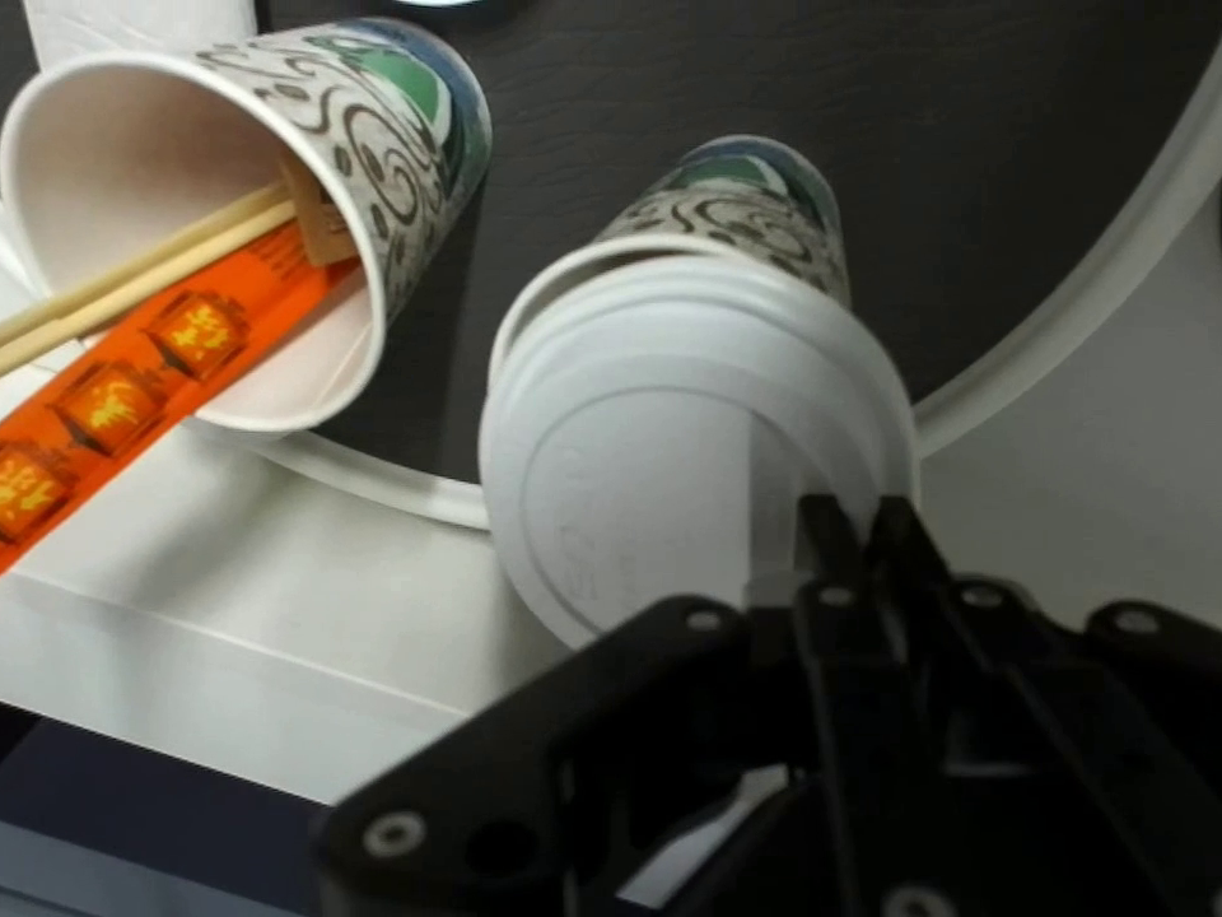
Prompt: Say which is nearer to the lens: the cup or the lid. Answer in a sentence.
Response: From the camera's viewpoint, the closer of the cup and the lid is the lid.

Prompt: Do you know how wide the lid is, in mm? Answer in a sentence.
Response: The real-world width of the lid is close to 84 mm.

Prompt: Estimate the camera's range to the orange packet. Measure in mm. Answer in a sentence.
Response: The camera is separated from the orange packet by 216 mm.

